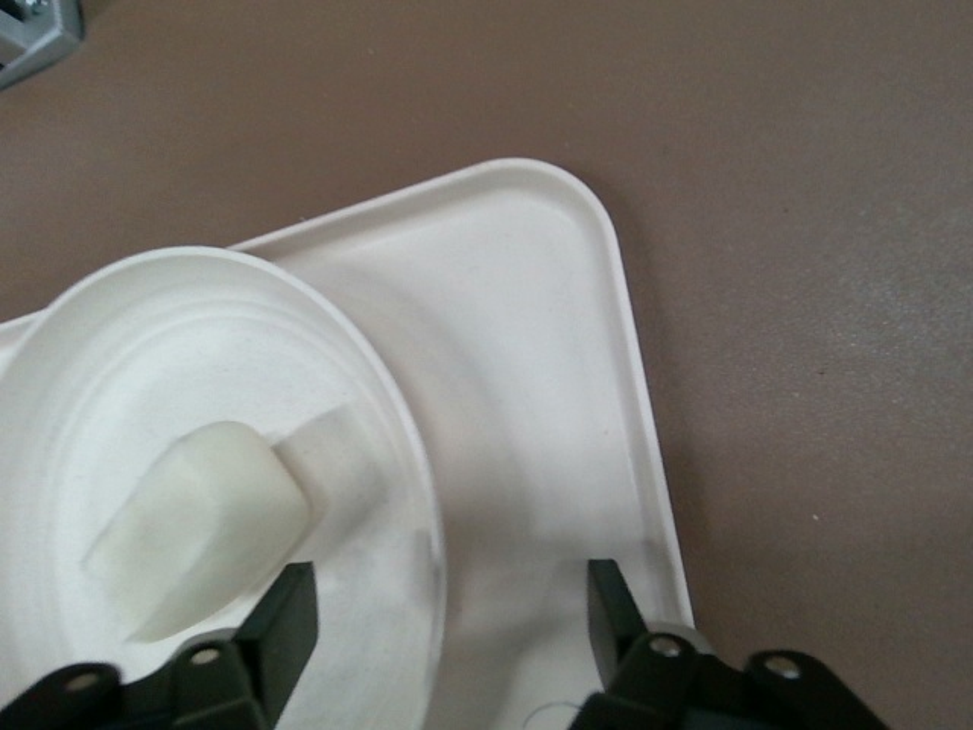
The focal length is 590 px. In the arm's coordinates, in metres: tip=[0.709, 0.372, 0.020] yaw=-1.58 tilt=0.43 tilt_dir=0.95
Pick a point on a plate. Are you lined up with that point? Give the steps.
Plate: at (174, 341)
Spot straight below the gripper: (463, 575)
Offset right in the picture ≈ -0.103 m
Offset up in the picture ≈ 0.075 m
Picture right, in the arm's axes = (cos(yaw), sin(yaw)) = (cos(-1.58), sin(-1.58)) = (-0.009, -1.000)
Picture up, in the arm's axes = (-sin(yaw), cos(yaw)) = (1.000, -0.009)
Move = offset right × picture right + offset up × picture up = -0.103 × (-0.009, -1.000) + 0.075 × (1.000, -0.009) = (0.076, 0.102) m
Target = tip + move = (0.709, 0.372) + (0.076, 0.102) = (0.785, 0.474) m
Distance to move = √(0.076² + 0.102²) = 0.127 m
Lined up (within 0.02 m)? 0.127 ≥ 0.02, so no
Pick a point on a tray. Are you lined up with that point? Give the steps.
Tray: at (478, 274)
Spot straight below the gripper: (463, 575)
Offset right in the picture ≈ 0.006 m
Offset up in the picture ≈ 0.089 m
Picture right, in the arm's axes = (cos(yaw), sin(yaw)) = (cos(-1.58), sin(-1.58)) = (-0.009, -1.000)
Picture up, in the arm's axes = (-sin(yaw), cos(yaw)) = (1.000, -0.009)
Move = offset right × picture right + offset up × picture up = 0.006 × (-0.009, -1.000) + 0.089 × (1.000, -0.009) = (0.089, -0.007) m
Target = tip + move = (0.709, 0.372) + (0.089, -0.007) = (0.798, 0.365) m
Distance to move = √(0.089² + (-0.007)²) = 0.089 m
Lined up (within 0.02 m)? 0.089 ≥ 0.02, so no
